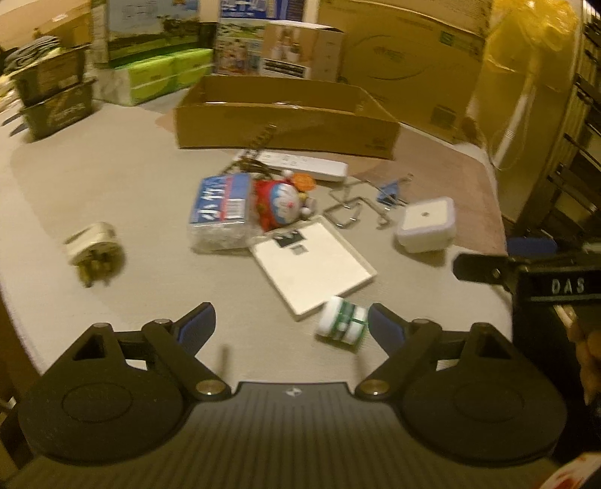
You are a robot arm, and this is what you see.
Estimate the camera's range to the surface at <412, 50>. Roughly is fine. Say it as you would aloud.
Forty-seven centimetres

What's the difference between how far the surface at <339, 92> is and how far the surface at <316, 376> is from the camera? Roughly is fine. Say it as you would aloud.
Thirty-five centimetres

Is the surface at <281, 273> more remote from the camera than the surface at <515, 174>? Answer yes or no.
No

Tell me: the surface at <216, 330> or the surface at <456, 71>, which is nearer the camera?
The surface at <216, 330>

